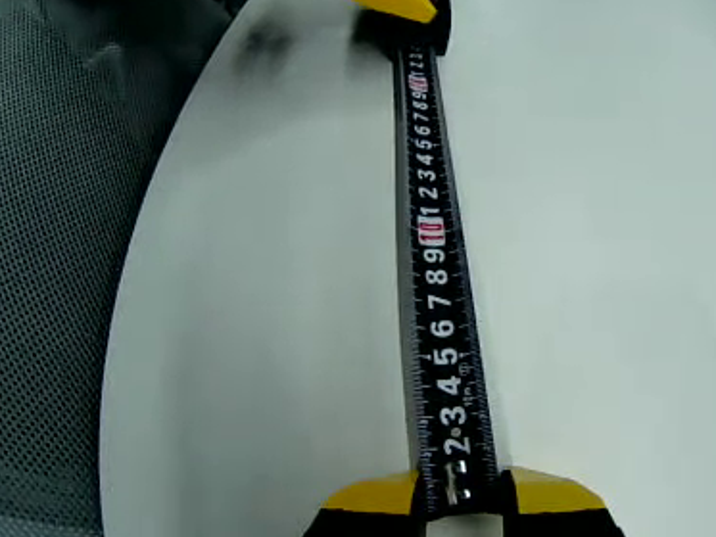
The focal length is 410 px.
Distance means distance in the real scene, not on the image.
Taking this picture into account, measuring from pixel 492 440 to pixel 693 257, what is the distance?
122 millimetres

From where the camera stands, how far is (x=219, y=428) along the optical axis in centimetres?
14.8

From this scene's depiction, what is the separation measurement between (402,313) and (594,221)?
9.2 cm

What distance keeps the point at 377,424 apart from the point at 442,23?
21.6 centimetres

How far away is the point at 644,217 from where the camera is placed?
0.483 feet

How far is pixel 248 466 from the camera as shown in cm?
13.8

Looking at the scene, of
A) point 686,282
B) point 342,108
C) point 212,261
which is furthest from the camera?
point 342,108

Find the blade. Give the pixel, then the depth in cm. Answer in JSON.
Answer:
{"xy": [438, 290], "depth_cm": 13.8}

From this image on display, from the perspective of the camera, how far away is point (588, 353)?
0.13 m

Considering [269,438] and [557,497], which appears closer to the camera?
[557,497]

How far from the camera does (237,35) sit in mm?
307

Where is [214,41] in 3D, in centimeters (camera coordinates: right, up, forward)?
(-14.7, 20.9, 32.5)

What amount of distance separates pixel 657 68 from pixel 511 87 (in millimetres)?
115

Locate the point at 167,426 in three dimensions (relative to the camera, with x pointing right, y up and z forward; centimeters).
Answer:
(-8.5, -6.5, 15.3)

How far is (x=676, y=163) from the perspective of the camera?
0.16 metres

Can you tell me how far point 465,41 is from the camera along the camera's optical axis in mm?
233

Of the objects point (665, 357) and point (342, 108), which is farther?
point (342, 108)

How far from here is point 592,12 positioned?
0.24 m
